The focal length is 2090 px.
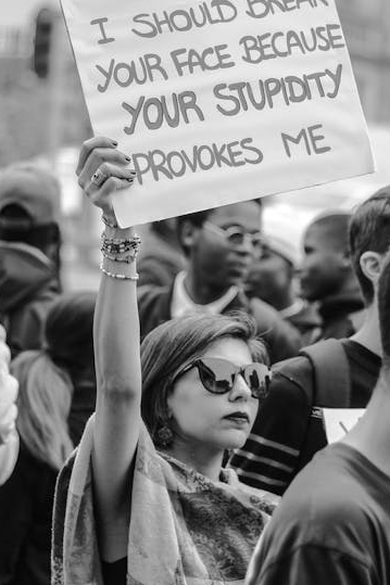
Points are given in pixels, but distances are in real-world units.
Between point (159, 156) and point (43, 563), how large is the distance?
75.2 inches

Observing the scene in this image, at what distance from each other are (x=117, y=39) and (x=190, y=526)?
3.28ft

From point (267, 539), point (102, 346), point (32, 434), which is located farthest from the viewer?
point (32, 434)

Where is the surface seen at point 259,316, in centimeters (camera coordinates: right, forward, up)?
(21, 687, -8)

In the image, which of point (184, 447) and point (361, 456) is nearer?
point (361, 456)

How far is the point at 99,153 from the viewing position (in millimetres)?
3947

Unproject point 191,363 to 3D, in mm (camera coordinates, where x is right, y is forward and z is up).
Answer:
(-6, 4064, -138)

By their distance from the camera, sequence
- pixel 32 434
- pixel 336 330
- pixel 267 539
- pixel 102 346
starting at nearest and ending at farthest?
pixel 267 539 → pixel 102 346 → pixel 32 434 → pixel 336 330

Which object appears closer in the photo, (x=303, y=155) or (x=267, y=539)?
(x=267, y=539)

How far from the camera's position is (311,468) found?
2.96 metres

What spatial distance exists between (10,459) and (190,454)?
1030 mm

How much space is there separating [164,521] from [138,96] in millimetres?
861

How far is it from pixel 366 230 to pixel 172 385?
2.27ft

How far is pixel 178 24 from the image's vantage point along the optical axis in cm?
429

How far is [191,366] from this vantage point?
407 cm

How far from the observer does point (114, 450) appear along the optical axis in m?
3.86

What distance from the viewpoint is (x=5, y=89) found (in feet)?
160

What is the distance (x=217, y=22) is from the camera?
4356 mm

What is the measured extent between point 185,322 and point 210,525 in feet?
1.34

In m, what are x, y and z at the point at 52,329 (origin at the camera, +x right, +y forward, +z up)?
(-0.39, 5.77, -0.10)

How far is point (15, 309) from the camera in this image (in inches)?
263

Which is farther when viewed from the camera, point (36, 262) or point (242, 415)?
point (36, 262)

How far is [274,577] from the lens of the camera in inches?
112
